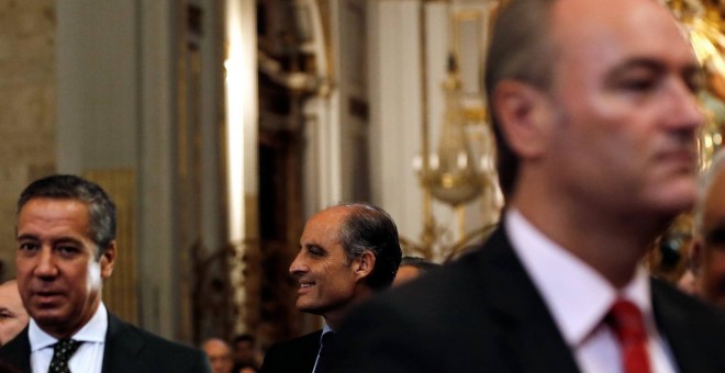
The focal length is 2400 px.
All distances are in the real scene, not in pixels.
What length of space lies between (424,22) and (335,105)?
495cm

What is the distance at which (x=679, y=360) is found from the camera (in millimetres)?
2938

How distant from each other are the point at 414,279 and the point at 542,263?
0.59 feet

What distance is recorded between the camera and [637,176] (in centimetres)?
280

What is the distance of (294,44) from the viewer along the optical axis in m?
25.3

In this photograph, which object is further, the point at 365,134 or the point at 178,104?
the point at 365,134

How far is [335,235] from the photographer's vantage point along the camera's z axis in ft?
25.6

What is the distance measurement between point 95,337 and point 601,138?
3.71m

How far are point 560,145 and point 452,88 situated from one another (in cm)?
2360

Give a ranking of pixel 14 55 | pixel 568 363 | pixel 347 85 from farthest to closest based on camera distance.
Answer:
pixel 347 85 → pixel 14 55 → pixel 568 363

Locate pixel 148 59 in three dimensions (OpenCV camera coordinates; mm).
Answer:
(-1508, -895, 16949)

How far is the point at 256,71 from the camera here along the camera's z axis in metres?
22.0

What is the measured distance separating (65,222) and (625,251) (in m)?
3.72

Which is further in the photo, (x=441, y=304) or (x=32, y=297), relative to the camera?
(x=32, y=297)

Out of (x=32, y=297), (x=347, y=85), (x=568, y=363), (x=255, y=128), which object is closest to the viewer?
(x=568, y=363)

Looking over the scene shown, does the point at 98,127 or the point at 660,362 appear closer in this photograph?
the point at 660,362

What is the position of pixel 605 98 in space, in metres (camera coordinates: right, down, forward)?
(0.29, -0.10, 2.82)

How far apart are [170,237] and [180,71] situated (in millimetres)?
1268

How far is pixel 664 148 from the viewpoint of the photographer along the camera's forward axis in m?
2.79

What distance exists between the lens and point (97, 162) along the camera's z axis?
1658 centimetres

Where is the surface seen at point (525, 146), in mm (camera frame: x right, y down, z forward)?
(198, -49, 2922)

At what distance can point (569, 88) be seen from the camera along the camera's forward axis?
2.86 m

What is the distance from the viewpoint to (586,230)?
2859 millimetres
